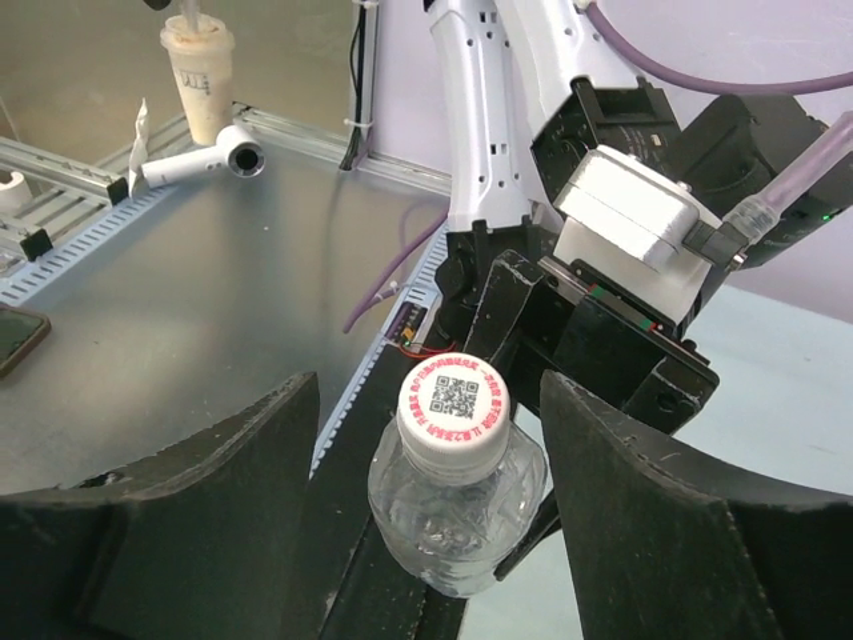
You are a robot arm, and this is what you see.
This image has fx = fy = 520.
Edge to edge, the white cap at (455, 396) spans 0.03m.
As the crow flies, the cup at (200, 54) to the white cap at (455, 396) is 0.70m.
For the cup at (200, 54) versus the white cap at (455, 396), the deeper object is the cup.
